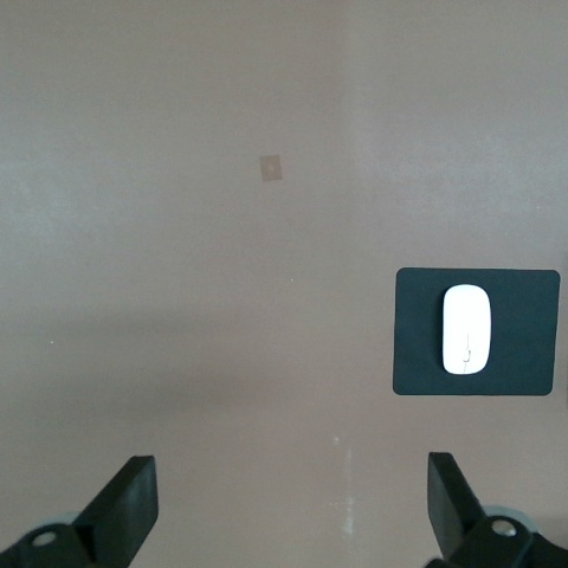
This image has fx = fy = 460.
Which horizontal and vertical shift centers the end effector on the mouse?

Right by 185 mm, then up by 12 mm

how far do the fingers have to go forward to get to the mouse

Roughly 403 mm

